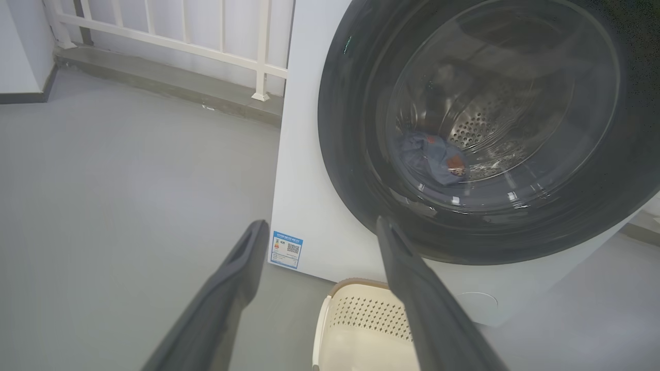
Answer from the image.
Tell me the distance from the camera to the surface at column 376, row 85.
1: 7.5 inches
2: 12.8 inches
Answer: 2
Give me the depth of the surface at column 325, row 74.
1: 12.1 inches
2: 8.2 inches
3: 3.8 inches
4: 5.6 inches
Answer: 1
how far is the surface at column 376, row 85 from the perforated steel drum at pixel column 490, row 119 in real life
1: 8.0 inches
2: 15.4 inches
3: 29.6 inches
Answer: 1
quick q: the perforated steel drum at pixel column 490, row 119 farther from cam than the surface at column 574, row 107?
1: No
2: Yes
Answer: 2
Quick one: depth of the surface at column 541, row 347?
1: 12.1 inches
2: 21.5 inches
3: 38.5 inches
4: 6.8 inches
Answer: 2
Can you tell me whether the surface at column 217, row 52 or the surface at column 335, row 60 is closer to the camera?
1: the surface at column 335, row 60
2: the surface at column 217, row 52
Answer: 1
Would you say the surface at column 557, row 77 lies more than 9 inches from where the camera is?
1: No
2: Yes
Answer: 2
